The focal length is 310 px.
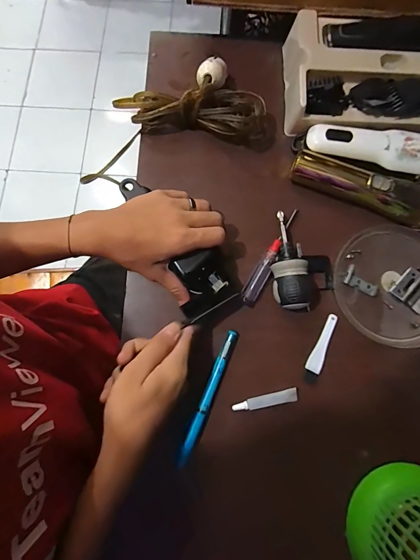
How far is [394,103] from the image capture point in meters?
0.341

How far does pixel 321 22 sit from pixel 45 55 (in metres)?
1.532

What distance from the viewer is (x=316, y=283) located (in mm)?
363

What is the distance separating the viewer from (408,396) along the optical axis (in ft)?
1.126

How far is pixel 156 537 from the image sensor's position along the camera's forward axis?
0.331 metres

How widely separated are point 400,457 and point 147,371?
272 mm

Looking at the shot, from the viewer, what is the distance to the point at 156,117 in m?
0.353

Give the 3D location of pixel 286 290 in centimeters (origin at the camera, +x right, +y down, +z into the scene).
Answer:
(7.7, 0.9, 32.4)

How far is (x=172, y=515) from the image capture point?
336 mm

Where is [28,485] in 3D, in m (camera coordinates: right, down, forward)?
(-0.123, 0.137, 0.222)

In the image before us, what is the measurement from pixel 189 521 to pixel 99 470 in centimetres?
13.6

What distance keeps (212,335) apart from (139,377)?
10.1 cm

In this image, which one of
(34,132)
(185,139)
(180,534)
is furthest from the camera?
(34,132)

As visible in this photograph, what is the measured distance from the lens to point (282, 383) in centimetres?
34.5

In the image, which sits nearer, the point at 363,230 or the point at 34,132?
the point at 363,230

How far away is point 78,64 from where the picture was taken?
4.382 ft

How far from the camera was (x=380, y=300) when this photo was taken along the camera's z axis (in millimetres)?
361

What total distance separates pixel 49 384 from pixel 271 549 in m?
0.268

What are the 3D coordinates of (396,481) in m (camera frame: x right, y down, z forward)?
(0.177, 0.190, 0.328)

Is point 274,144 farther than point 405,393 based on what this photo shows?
Yes

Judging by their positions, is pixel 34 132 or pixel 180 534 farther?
pixel 34 132

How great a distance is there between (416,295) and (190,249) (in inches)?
10.28

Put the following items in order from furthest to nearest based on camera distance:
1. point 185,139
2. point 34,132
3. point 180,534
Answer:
1. point 34,132
2. point 185,139
3. point 180,534
